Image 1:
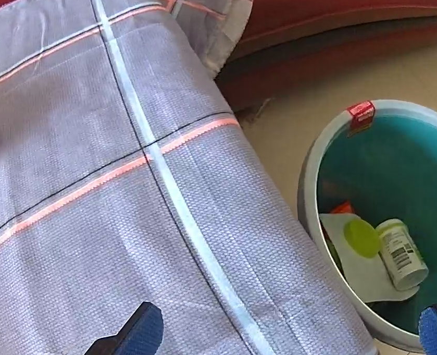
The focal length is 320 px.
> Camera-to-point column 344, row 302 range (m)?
around 0.14 m
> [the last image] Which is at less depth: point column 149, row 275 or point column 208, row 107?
point column 149, row 275
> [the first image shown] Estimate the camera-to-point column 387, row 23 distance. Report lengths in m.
around 0.60 m
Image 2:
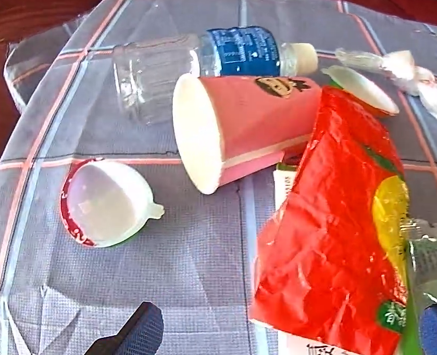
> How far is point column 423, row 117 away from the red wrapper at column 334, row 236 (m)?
around 0.22 m
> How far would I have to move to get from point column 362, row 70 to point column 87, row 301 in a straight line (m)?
around 0.33 m
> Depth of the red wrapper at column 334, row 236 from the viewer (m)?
around 0.13 m
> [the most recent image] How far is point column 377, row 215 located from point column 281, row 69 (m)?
around 0.13 m
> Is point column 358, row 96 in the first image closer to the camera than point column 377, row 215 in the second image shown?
no
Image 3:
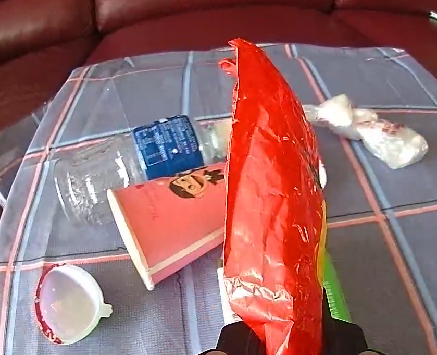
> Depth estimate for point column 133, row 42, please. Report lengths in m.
around 0.69 m
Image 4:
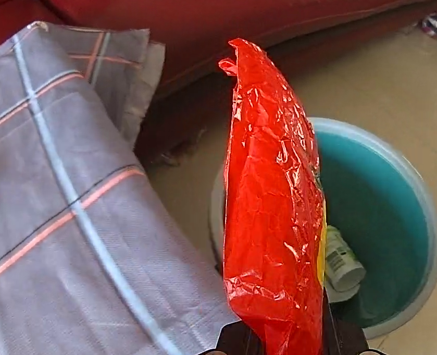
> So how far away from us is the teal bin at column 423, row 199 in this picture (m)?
around 0.29 m
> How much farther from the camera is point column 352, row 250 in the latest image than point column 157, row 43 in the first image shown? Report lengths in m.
0.21 m
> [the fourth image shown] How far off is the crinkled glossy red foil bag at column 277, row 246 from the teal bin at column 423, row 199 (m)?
around 0.28 m
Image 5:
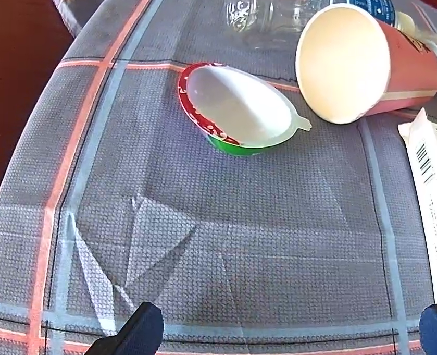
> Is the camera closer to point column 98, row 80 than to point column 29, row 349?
no
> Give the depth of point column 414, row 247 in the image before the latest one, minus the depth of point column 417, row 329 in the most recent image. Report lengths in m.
0.16 m
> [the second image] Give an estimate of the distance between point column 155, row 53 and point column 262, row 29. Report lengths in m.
around 0.08 m
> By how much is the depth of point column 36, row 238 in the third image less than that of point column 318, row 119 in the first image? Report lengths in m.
0.53 m
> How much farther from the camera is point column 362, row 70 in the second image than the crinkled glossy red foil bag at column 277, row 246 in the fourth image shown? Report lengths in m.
0.22 m
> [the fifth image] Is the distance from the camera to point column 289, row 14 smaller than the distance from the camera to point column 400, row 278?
no
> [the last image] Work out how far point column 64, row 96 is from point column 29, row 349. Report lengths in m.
around 0.14 m
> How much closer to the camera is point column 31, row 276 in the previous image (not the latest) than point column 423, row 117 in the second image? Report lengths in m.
0.08 m
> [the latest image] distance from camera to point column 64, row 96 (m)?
around 0.18 m
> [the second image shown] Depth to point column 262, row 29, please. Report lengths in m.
around 0.22 m
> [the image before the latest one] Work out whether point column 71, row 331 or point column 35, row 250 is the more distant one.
point column 35, row 250
